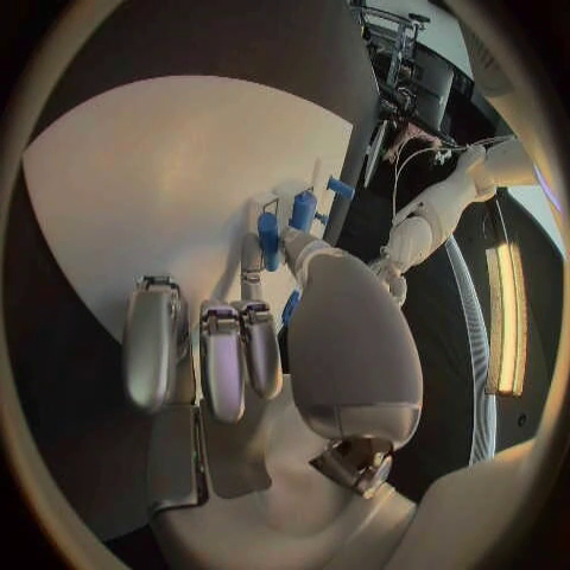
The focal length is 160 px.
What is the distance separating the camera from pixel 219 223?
0.098m

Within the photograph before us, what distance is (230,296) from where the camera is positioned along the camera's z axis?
0.145 m

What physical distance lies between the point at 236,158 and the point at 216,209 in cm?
2.9

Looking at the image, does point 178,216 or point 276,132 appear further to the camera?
point 276,132

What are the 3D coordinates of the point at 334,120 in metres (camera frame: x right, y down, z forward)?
(0.071, -0.177, 0.166)

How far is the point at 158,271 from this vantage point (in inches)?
2.79

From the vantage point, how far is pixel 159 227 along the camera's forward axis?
0.208 feet

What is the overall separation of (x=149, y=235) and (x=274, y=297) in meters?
0.205

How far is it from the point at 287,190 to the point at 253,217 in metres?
0.036

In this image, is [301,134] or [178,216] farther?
[301,134]

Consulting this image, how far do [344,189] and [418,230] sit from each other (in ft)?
0.704

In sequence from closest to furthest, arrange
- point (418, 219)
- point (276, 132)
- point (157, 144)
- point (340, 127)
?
1. point (157, 144)
2. point (276, 132)
3. point (340, 127)
4. point (418, 219)

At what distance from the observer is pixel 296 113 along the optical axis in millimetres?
106

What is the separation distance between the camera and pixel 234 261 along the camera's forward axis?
130 mm

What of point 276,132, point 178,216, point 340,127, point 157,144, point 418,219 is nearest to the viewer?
point 157,144

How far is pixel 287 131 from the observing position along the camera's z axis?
0.110 m

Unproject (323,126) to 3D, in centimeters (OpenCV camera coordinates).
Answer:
(5.0, -15.0, 15.0)

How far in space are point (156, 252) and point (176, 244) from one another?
0.012 metres

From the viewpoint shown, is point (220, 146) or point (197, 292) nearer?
point (220, 146)

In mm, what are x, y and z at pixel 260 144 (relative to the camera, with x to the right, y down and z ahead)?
(-15, -78, 95)

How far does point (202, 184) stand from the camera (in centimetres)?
7.5

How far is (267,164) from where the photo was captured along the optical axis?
0.110 m

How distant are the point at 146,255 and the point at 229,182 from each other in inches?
2.35
